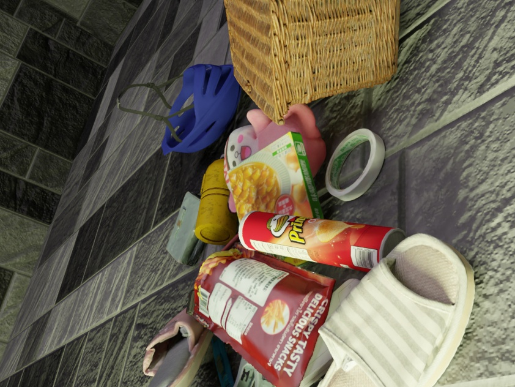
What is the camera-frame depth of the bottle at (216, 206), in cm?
97.8
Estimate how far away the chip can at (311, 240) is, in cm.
64.5
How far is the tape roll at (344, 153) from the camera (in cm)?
71.9
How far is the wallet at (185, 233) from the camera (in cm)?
107.0
